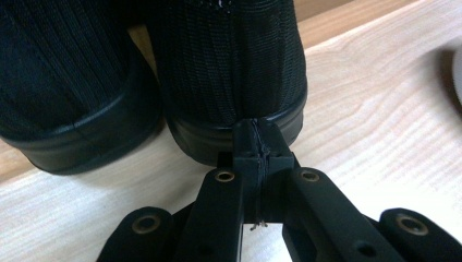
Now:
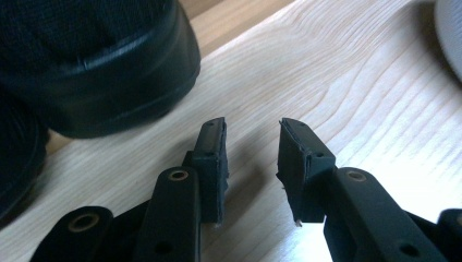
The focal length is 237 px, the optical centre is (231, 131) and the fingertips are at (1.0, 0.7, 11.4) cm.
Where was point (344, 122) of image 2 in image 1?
[372, 130]
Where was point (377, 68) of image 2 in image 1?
[403, 94]
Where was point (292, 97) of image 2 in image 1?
[335, 105]
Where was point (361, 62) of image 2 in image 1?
[391, 88]
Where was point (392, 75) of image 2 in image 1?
[413, 101]
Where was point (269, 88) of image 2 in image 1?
[319, 95]
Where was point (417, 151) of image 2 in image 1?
[423, 159]
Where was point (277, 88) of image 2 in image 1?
[325, 96]
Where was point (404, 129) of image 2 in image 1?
[416, 142]
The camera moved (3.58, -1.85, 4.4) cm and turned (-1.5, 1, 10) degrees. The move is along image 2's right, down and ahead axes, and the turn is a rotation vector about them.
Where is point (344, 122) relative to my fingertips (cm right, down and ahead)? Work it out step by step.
Same point in image 1: (372, 130)
Lens distortion: small
With the camera's turn undone = (372, 130) rotated by (1.5, -1, -10) degrees = (364, 100)
Parallax in y = 100 - 122 = -22 px
Pixels from centre = 100 - 131 = -31 px
Depth = (focal length * move down - pixels from centre * move ahead) / parallax = (237 * (-1.85) - (-31) * 4.4) / (-22) = (-438.45 - (-136.4)) / (-22) = -302.05 / (-22) = 13.7 cm
Right of the camera = (x - centre x) * depth / focal length = (344 - 231) * 13.7 / 237 = 6.5 cm
Down from the camera = (y - centre y) * depth / focal length = (122 - 131) * 13.7 / 237 = -0.5 cm
From the fingertips = (right, down, depth) - fingertips = (6.5, -0.5, 13.7) - (1.0, 0.7, 11.4) = (5.5, -1.2, 2.3) cm
Between the fingers? no
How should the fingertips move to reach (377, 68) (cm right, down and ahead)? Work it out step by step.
Same point in image 1: (403, 94)
Lens distortion: small, but there's too little parallax to triangulate reliably
Depth by eye ≈ 14.2 cm
Right of the camera ≈ 8.9 cm
Down from the camera ≈ -3.8 cm
From the fingertips = (right, down, depth) - fingertips = (8.9, -3.8, 14.2) - (1.0, 0.7, 11.4) = (7.9, -4.5, 2.8) cm
Between the fingers? no
